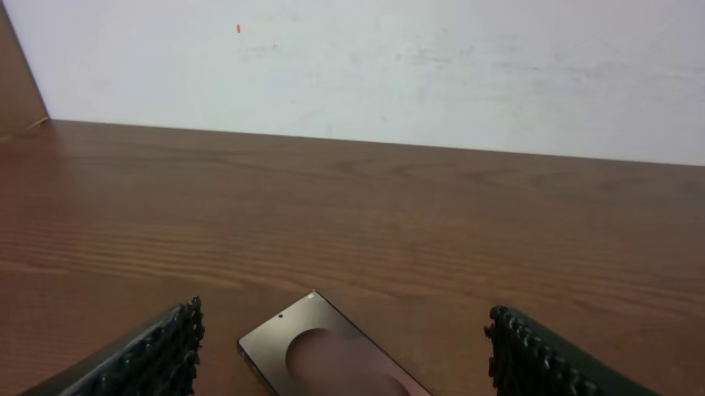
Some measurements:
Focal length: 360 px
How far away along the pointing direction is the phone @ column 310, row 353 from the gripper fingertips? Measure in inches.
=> 4.4 inches along the approach axis.
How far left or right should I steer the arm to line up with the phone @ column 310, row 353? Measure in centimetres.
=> Looks like 3.2 centimetres left.
